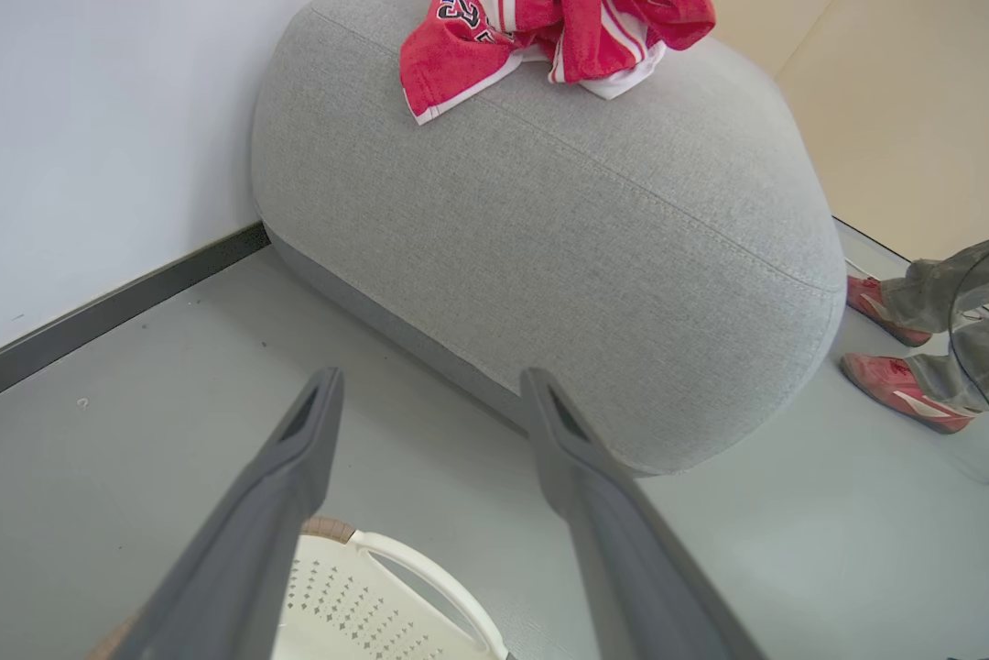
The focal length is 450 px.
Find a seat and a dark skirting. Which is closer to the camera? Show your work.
Seat: at (570, 238), depth: about 33.6 cm
Dark skirting: at (85, 321), depth: about 43.3 cm
Depths: 33.6 < 43.3
Closer: seat
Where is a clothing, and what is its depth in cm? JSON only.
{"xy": [551, 28], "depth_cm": 32.9}
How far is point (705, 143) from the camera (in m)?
0.337
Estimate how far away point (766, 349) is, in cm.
31.8
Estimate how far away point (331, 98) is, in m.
0.375
